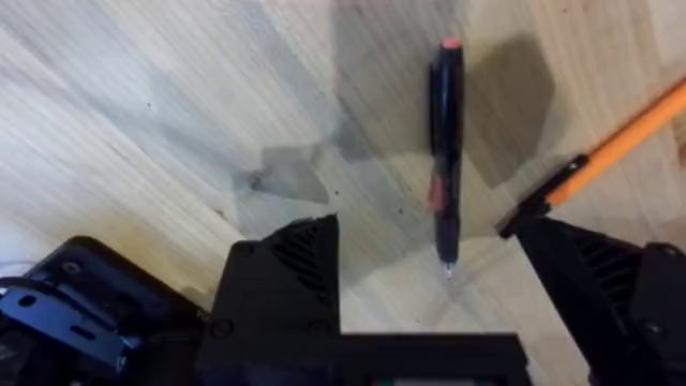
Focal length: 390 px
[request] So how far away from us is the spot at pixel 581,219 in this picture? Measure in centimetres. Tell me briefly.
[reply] 24.6 cm.
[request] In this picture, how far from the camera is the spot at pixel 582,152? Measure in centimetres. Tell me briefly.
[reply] 21.8 cm, roughly.
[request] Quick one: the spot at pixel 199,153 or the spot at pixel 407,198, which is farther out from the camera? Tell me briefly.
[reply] the spot at pixel 407,198
